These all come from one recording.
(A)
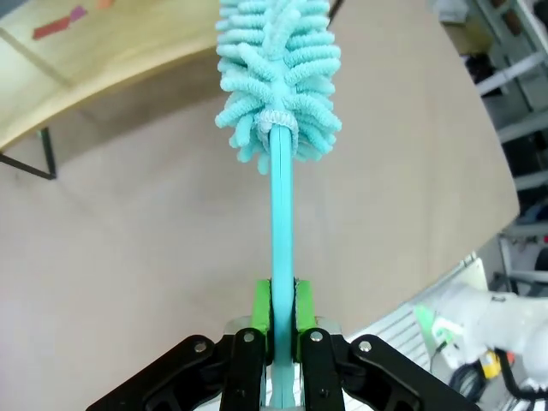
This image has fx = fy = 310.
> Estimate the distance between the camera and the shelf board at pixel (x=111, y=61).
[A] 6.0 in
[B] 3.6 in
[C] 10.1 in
C
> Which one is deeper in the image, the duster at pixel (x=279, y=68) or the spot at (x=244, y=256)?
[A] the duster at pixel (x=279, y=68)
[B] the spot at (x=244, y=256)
B
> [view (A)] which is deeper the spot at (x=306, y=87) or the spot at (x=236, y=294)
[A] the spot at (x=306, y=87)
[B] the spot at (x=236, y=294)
B
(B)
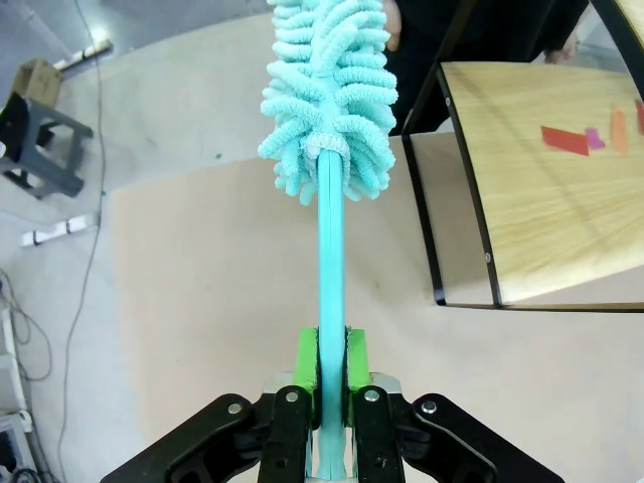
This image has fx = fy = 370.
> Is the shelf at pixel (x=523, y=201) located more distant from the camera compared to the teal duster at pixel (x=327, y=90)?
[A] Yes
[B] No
A
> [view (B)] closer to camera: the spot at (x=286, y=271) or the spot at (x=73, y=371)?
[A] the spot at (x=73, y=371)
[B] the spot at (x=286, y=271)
B
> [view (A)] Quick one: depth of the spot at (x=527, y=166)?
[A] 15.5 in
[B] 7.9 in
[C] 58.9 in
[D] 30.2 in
C
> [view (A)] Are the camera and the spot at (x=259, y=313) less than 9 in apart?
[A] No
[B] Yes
B
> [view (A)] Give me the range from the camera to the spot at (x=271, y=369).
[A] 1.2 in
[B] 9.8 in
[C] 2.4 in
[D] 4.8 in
D
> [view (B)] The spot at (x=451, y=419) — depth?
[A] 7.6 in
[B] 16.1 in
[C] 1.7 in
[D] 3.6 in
D
